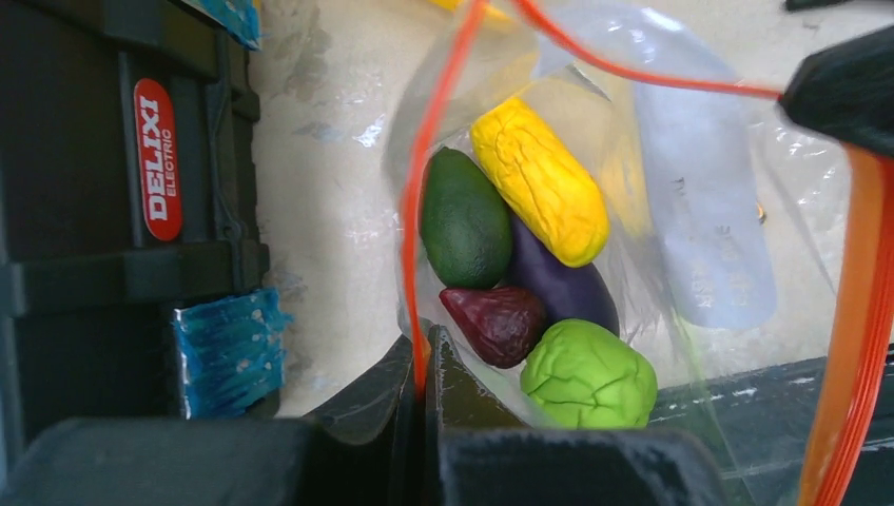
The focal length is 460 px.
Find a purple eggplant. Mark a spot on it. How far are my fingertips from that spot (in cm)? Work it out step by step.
Where the fingertips would meet: at (430, 330), depth ≈ 14.8 cm
Purple eggplant: at (569, 289), depth ≈ 27.9 cm
Forward = object depth − fingertip depth = 27.9 − 14.8 = 13.1 cm
Right of the fingertips ≈ 7.9 cm
Down from the fingertips ≈ -0.3 cm
Distance = √(forward² + right² + down²) = √(13.1² + 7.9² + (-0.3)²) = 15.3 cm
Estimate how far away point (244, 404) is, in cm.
26.2
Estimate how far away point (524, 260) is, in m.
0.286
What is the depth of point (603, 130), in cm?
35.1
